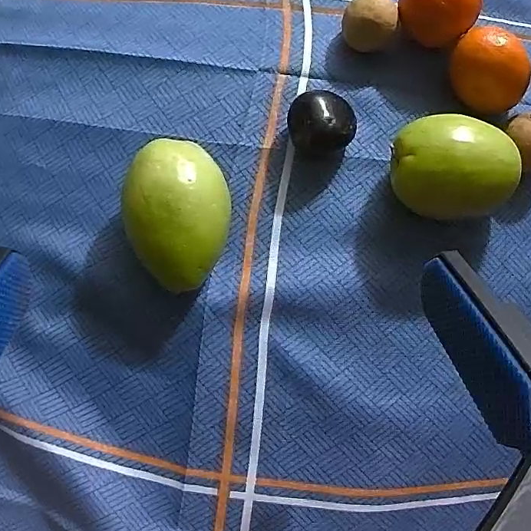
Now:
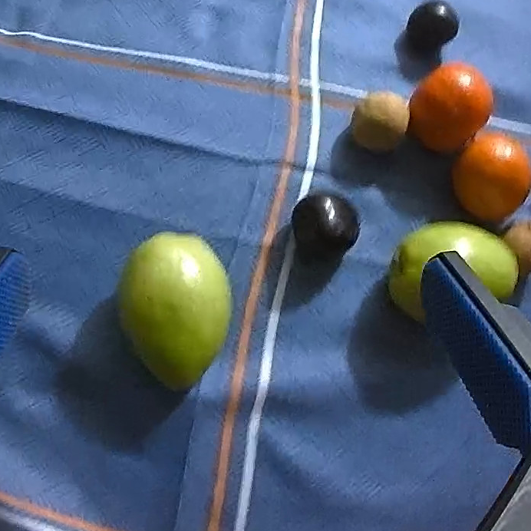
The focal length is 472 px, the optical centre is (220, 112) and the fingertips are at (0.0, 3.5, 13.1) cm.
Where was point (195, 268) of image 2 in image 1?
[191, 170]
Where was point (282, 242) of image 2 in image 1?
[281, 145]
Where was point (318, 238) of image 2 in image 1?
[315, 138]
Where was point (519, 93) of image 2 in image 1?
out of view
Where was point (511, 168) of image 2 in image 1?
[506, 56]
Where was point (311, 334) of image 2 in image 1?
[316, 235]
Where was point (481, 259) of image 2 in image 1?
[482, 148]
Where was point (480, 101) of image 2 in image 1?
out of view
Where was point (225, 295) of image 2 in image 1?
[223, 196]
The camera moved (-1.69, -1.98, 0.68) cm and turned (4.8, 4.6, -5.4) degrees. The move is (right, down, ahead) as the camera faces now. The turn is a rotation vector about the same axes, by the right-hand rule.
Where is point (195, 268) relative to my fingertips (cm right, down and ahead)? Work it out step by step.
In image 1: (191, 170)
Lens distortion: too large to triangulate
Estimated depth ≈ 14.4 cm
Right of the camera = (x - centre x) * depth / focal length = (195 - 220) * 14.4 / 472 = -0.8 cm
Down from the camera = (y - centre y) * depth / focal length = (268 - 112) * 14.4 / 472 = 4.8 cm
From the fingertips = (right, down, depth) - fingertips = (-0.8, 4.8, 14.4) - (0.0, 3.5, 13.1) = (-0.8, 1.3, 1.3) cm
Is that point where the fingertips would close? maybe
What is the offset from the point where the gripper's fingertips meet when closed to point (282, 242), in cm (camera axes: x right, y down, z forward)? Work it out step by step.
In image 1: (281, 145)
Lens distortion: too large to triangulate
Estimated depth ≈ 17.6 cm
Right of the camera ≈ 2.4 cm
Down from the camera ≈ 5.0 cm
From the fingertips = (right, down, depth) - fingertips = (2.4, 5.0, 17.6) - (0.0, 3.5, 13.1) = (2.4, 1.5, 4.5) cm
Is that point where the fingertips would close? no
